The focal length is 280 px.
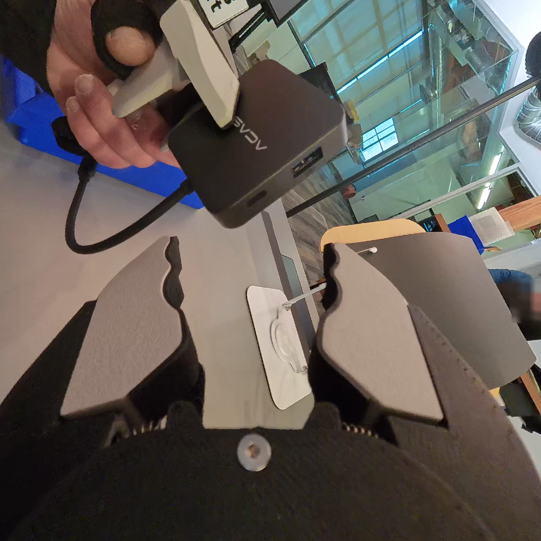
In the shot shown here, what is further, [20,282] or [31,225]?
[31,225]

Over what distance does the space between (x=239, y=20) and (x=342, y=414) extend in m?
5.24

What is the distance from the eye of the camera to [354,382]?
0.07m

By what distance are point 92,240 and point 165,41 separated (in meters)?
0.24

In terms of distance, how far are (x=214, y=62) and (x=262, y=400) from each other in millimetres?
451

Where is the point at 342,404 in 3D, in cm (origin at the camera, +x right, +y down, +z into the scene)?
(1.8, 3.3, 7.1)

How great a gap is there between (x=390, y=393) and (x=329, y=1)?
608.9 centimetres

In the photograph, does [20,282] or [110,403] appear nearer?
[110,403]

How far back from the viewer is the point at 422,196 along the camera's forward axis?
5.03m

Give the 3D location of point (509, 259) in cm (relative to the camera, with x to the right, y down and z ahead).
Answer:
(280.8, -14.9, 346.2)

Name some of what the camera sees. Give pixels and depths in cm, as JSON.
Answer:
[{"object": "blue bin", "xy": [31, 118], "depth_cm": 24.1}, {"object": "switch", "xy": [255, 143], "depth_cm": 10.4}]

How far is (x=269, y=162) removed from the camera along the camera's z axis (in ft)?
0.33

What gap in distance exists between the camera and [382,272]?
51.1cm

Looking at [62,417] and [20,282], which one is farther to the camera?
[20,282]

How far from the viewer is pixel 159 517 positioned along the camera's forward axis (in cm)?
4.2

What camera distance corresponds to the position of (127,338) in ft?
0.24

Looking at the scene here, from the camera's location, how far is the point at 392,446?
2.11 inches

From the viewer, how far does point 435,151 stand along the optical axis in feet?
15.83
